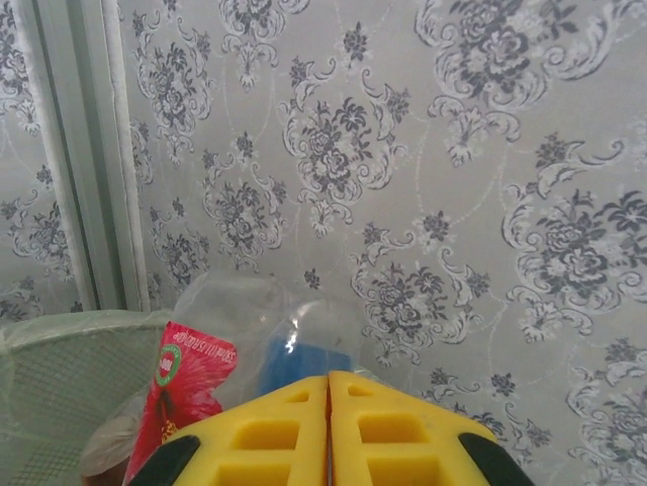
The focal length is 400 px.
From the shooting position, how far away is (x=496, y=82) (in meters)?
0.14

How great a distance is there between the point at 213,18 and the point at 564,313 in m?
0.21

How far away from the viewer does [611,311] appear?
0.497 ft

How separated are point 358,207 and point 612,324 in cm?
11.7

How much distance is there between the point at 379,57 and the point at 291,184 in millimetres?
81

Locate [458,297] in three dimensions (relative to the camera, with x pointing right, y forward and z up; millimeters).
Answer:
(64, 187, -26)

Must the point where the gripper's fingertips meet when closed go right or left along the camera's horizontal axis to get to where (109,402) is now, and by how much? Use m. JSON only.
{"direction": "left", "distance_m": 0.097}

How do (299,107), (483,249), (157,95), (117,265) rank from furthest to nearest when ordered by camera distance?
(117,265) > (157,95) > (299,107) > (483,249)

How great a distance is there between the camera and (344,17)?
6.48 inches

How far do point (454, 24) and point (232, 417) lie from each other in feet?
0.48

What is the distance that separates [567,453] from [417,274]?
11.0 centimetres

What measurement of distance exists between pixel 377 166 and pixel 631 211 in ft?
0.32

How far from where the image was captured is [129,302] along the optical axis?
357 mm

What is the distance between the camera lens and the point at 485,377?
0.645 feet

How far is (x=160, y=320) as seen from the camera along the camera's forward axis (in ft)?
0.57

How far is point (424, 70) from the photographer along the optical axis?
0.15 metres

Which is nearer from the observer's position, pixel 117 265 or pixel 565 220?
pixel 565 220

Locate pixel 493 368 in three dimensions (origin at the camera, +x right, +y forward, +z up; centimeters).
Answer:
(8.3, 19.2, -6.1)

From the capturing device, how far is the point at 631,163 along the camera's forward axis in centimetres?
13.0

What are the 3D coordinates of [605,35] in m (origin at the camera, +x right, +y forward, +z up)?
(0.087, 0.122, 0.064)

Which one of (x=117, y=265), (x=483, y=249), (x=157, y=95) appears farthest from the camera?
(x=117, y=265)

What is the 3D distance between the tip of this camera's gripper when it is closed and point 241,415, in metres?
0.03

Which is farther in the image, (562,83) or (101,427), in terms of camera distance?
(101,427)

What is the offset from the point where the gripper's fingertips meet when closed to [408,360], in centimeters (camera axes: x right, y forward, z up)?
(4.6, 12.8, -3.0)

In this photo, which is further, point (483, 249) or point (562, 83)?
point (483, 249)

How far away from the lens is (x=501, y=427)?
202mm

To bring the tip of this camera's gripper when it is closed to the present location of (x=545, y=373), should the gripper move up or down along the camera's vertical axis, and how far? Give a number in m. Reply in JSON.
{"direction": "down", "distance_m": 0.023}
